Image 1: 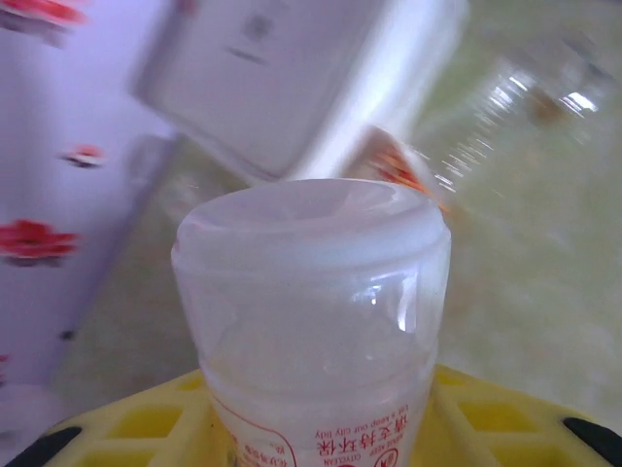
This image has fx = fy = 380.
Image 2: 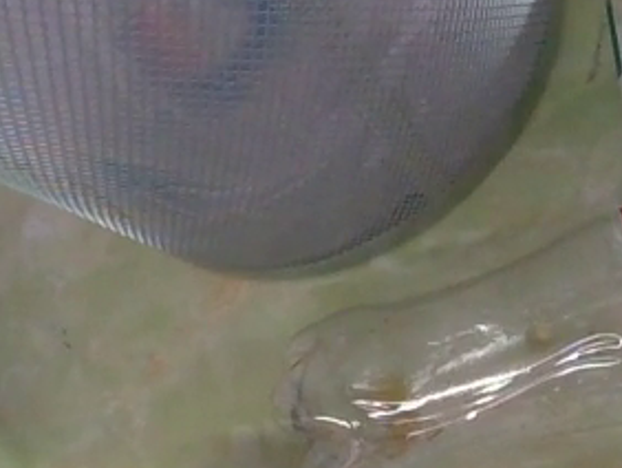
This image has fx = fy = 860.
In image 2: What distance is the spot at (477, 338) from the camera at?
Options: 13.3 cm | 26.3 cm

26.3 cm

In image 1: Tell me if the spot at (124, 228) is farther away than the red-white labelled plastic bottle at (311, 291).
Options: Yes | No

Yes

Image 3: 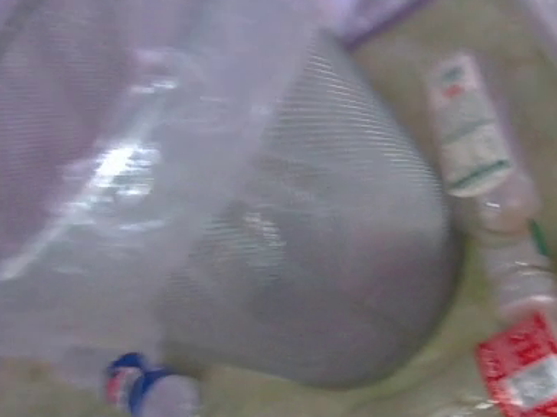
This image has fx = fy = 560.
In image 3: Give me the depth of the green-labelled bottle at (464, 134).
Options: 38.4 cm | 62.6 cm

38.4 cm

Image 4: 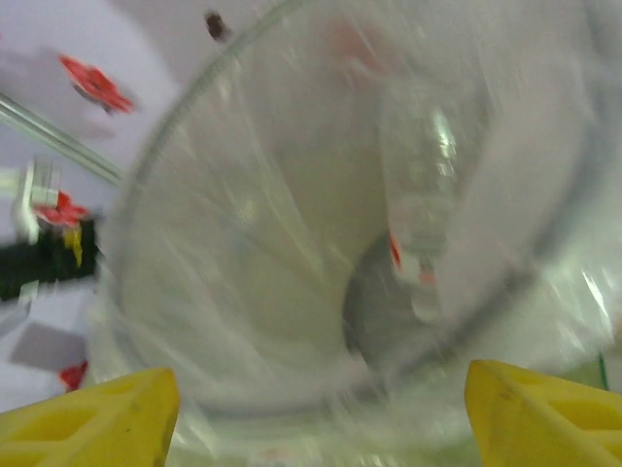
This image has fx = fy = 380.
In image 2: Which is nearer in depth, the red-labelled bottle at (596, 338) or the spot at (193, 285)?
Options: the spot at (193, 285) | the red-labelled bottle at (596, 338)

the red-labelled bottle at (596, 338)

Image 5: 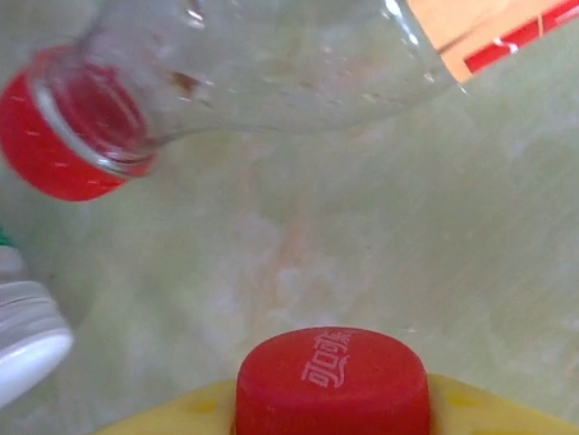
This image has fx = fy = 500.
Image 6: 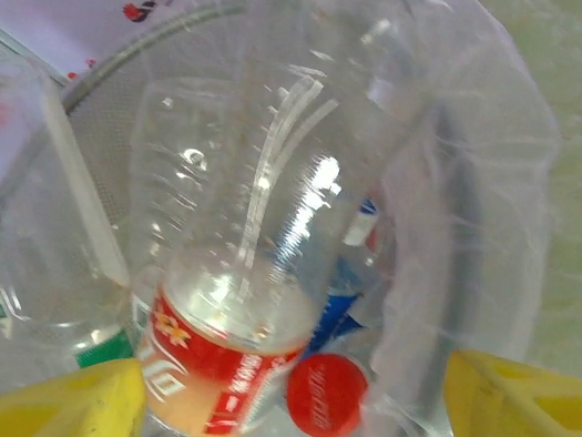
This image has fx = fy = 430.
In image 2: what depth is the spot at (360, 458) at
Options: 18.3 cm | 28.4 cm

28.4 cm

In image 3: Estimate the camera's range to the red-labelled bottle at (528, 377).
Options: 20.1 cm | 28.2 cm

28.2 cm

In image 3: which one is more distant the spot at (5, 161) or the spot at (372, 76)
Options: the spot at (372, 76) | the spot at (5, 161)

the spot at (372, 76)

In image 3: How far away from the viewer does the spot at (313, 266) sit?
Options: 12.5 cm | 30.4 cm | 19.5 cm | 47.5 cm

30.4 cm

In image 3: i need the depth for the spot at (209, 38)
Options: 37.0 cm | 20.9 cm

20.9 cm

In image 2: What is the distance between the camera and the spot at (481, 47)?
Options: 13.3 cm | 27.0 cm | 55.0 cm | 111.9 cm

27.0 cm

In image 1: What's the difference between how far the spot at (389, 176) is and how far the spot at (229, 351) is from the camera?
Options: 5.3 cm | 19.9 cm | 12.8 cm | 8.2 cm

19.9 cm

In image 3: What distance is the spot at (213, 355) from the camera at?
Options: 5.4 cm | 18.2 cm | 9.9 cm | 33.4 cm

33.4 cm

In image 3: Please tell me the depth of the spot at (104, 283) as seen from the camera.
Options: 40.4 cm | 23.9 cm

23.9 cm

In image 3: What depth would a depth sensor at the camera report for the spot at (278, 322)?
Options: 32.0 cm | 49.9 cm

32.0 cm

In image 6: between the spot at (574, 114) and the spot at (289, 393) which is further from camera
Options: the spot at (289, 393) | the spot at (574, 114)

the spot at (574, 114)

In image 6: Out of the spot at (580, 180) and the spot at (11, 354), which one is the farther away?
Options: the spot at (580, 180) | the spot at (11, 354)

the spot at (580, 180)

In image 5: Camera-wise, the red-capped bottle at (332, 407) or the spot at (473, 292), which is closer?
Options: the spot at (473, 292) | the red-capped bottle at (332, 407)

the red-capped bottle at (332, 407)

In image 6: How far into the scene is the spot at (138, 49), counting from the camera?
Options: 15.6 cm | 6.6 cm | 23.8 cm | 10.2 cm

23.8 cm

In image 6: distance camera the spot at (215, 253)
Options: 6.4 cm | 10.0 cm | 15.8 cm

15.8 cm

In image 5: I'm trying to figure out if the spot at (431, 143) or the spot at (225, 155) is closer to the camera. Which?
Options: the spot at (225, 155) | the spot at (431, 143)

the spot at (431, 143)

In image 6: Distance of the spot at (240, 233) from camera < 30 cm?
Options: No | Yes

Yes

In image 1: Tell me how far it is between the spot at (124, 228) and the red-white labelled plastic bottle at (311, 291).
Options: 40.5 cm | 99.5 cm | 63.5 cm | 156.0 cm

63.5 cm

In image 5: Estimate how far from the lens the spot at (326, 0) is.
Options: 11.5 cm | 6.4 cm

11.5 cm

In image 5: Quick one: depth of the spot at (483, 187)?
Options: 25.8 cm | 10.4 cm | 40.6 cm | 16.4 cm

10.4 cm

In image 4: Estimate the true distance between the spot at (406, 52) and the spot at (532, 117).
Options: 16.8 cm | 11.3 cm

16.8 cm

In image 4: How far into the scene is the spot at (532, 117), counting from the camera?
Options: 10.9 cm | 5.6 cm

10.9 cm

